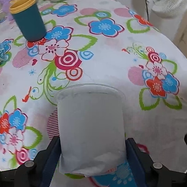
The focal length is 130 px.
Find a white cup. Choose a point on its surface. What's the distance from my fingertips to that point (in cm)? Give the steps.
Where the fingertips would meet: pixel (91, 139), depth ≈ 13.1 cm
White cup: pixel (91, 126), depth ≈ 10.0 cm
Ahead = object depth - fingertip depth = 10.0 - 13.1 = -3.1 cm
Right of the fingertips ≈ -0.1 cm
Down from the fingertips ≈ -1.8 cm
Distance = √(ahead² + right² + down²) = √((-3.1)² + (-0.1)² + (-1.8)²) = 3.6 cm
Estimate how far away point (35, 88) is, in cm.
21.3
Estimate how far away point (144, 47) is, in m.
0.230
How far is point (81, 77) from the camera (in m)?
0.213
